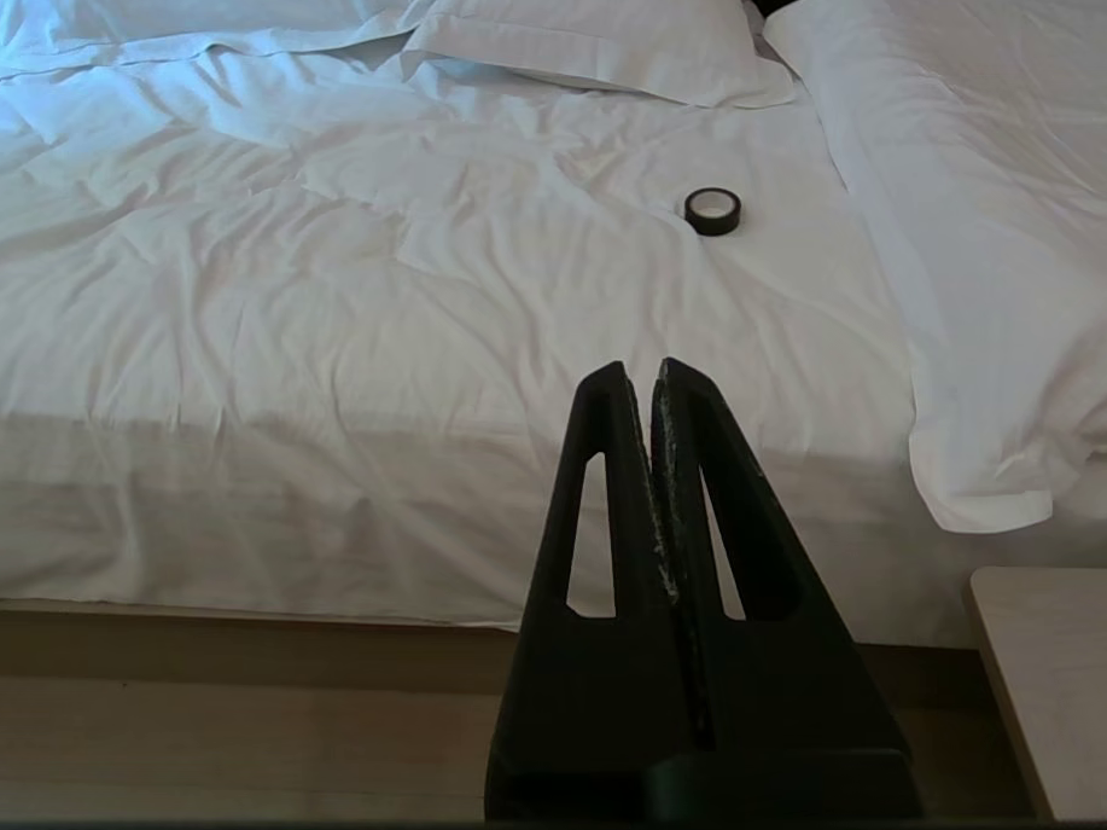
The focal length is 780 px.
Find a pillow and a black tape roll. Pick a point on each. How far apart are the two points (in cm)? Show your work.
Pillow: pixel (624, 34), depth ≈ 97.2 cm
Black tape roll: pixel (711, 209), depth ≈ 77.8 cm
Gap across the image ≈ 28.1 cm
Depth gap = 97.2 - 77.8 = 19.4 cm
Distance = √(gap across the image² + depth gap²) = √(28.1² + 19.4²) = 34.1 cm
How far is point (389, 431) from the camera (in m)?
0.601
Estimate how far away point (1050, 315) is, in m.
0.540
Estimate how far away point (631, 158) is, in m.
0.870
